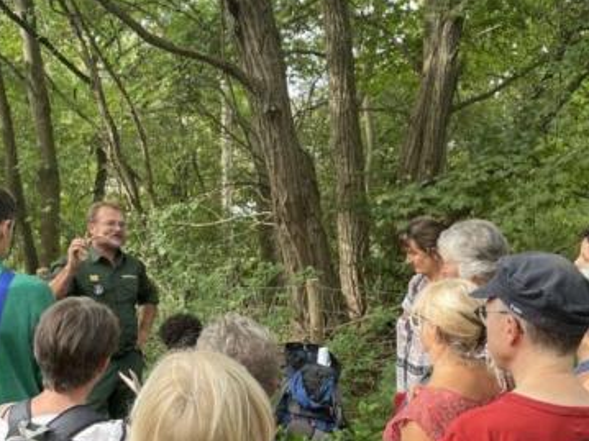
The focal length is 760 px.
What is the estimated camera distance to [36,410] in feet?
7.25

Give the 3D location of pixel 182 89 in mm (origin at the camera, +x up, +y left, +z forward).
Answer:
(1837, 1567, 10593)

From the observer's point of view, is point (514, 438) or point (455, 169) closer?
point (514, 438)

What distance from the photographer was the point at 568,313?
6.09 feet

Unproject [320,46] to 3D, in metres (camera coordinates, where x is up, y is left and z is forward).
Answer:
(2.42, -0.36, 10.67)

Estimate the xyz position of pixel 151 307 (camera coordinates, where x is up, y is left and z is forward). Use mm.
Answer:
(-587, 964, 5085)

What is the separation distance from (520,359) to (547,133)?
564 centimetres

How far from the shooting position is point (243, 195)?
11397 millimetres

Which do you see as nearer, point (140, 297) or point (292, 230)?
point (140, 297)

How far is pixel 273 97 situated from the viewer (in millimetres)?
6813

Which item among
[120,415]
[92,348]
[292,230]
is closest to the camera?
[92,348]

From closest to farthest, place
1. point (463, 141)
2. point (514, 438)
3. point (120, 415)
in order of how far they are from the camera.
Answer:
point (514, 438), point (120, 415), point (463, 141)

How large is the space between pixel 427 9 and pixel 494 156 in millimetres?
2123

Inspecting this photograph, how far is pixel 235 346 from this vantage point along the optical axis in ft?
6.92

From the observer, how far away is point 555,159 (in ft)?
22.0

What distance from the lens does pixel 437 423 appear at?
2193 mm

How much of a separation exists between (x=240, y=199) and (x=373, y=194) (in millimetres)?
4178

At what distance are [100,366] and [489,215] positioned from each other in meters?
4.97

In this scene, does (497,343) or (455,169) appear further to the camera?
(455,169)

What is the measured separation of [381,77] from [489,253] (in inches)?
274

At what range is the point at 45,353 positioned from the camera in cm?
222

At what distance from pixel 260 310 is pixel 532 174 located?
8.98 feet

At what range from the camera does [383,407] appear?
5668 millimetres
